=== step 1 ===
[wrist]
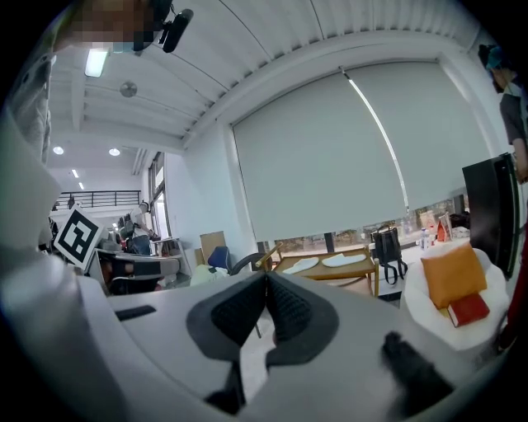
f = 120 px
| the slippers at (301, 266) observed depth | 3 feet |
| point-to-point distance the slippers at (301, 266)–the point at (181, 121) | 9 feet |
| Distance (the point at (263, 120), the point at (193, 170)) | 5 feet |
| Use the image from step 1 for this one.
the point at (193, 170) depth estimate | 6 feet |
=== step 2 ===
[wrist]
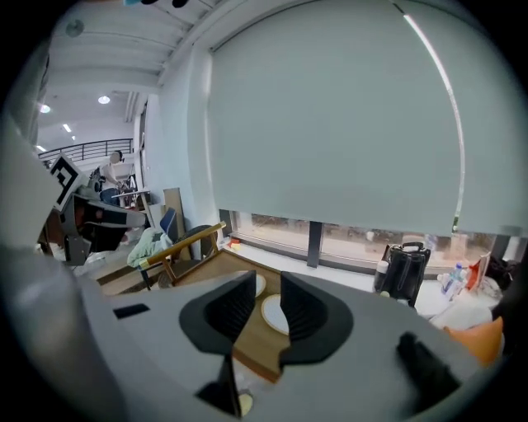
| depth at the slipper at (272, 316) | 1 foot |
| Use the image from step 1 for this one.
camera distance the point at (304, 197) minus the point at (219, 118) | -1 foot |
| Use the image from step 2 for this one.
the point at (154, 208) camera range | 5 feet |
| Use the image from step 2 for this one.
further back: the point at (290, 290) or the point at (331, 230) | the point at (331, 230) |
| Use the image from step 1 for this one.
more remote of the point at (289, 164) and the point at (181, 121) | the point at (181, 121) |
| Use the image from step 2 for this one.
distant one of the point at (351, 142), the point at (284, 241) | the point at (284, 241) |
